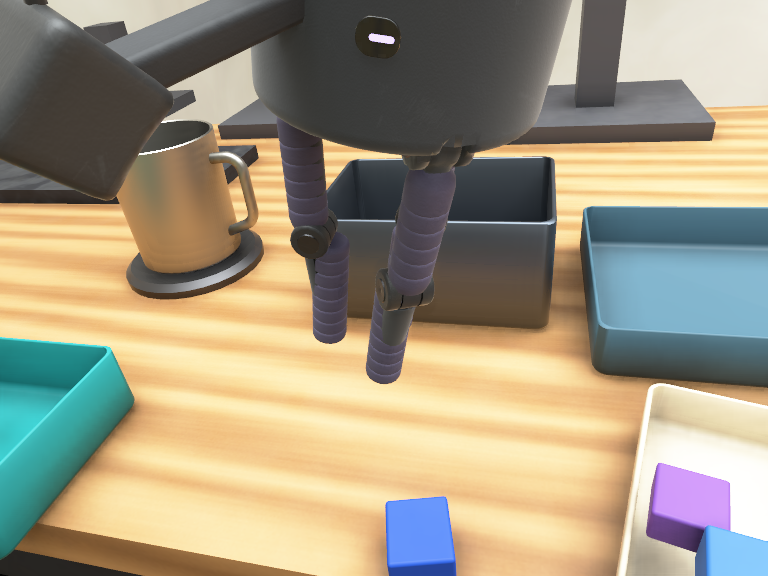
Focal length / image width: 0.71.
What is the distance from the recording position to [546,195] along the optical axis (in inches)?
20.93

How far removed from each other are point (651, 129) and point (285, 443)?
683 mm

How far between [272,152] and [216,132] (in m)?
0.205

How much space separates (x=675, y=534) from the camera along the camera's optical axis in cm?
25.5

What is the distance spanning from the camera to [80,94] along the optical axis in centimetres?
8.7

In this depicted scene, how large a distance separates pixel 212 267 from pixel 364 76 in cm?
49.3

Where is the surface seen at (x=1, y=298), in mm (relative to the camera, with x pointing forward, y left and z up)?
(600, 415, -11)

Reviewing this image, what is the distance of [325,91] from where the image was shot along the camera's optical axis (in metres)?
0.126

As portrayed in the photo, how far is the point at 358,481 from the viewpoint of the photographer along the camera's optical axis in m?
0.352

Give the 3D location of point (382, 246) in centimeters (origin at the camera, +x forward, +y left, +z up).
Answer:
(44.9, 0.1, 3.4)

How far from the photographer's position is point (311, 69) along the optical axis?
4.90 inches

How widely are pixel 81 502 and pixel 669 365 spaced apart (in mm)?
407

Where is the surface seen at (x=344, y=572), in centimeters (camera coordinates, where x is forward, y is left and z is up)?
(30.3, 2.2, -15.6)

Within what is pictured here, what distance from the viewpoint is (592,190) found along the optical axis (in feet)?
2.218

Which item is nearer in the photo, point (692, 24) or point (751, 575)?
point (751, 575)

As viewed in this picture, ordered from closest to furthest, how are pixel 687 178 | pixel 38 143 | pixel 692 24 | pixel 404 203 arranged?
pixel 38 143 → pixel 404 203 → pixel 687 178 → pixel 692 24

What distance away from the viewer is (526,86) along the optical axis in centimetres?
13.2

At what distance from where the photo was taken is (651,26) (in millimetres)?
1982

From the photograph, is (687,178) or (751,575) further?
(687,178)

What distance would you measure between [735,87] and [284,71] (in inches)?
94.54

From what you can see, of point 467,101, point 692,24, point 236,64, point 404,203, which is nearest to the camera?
point 467,101

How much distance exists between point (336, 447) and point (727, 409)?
0.809 feet

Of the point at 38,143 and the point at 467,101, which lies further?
the point at 467,101
